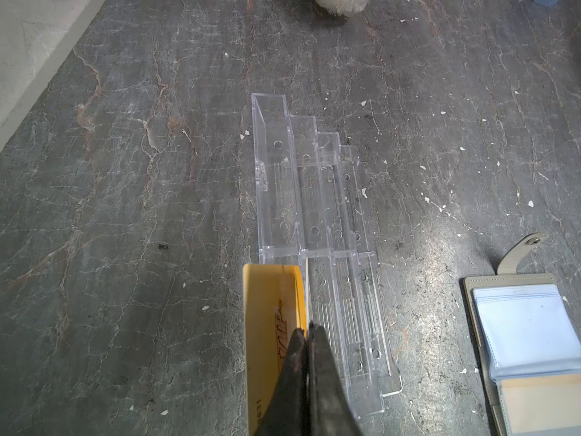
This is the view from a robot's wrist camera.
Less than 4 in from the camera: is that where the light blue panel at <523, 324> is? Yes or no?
No.
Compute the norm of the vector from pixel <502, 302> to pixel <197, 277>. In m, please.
About 0.289 m.
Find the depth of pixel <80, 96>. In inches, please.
About 10.7 in.
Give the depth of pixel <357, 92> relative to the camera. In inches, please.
About 11.6 in.
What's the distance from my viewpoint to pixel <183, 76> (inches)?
About 11.3 in.
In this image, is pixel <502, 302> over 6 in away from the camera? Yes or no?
Yes.
